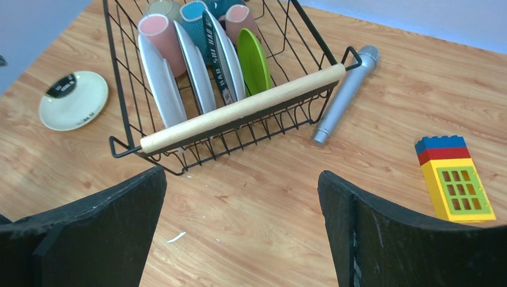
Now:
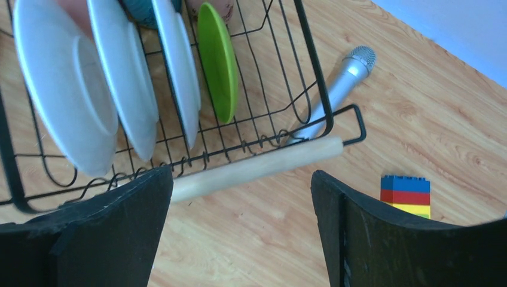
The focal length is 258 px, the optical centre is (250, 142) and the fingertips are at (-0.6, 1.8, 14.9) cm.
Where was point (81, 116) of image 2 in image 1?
[173, 107]
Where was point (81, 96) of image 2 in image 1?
[172, 95]
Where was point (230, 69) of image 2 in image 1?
[264, 69]
